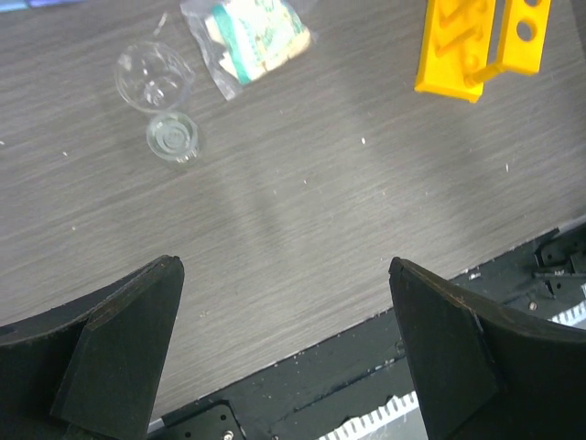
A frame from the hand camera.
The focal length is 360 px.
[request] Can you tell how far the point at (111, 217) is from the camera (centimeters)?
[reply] approximately 36 cm
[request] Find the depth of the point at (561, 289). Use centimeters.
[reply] approximately 45 cm
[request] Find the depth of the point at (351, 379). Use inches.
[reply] approximately 16 in
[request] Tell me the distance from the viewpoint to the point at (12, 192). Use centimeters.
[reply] approximately 34 cm
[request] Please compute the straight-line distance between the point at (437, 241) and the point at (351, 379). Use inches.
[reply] approximately 7 in
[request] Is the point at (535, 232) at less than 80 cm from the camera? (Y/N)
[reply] Y
